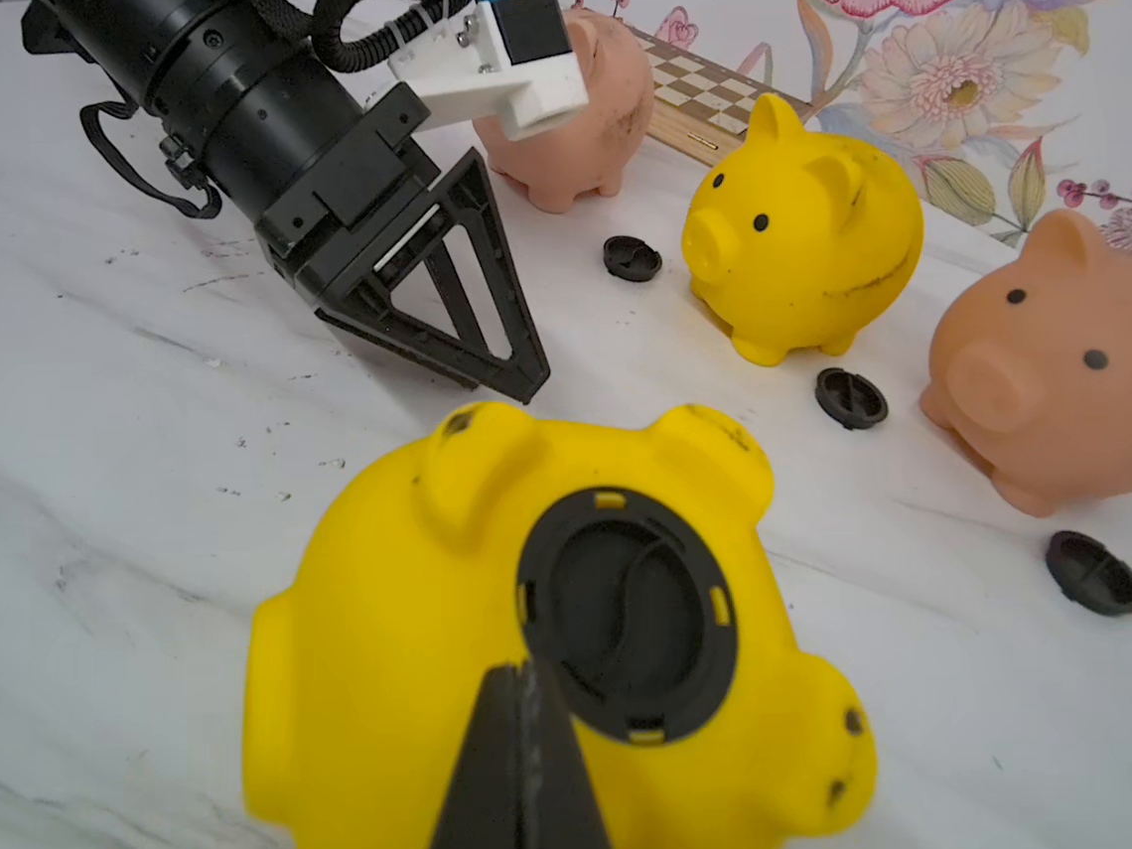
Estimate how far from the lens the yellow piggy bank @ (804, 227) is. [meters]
0.301
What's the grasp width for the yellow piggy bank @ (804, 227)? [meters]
0.105
